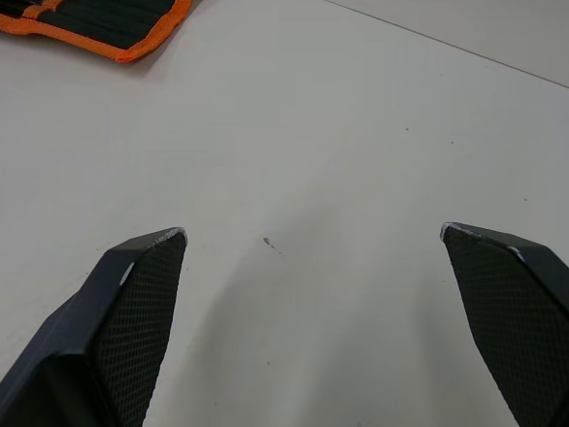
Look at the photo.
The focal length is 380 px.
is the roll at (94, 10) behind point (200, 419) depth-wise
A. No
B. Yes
B
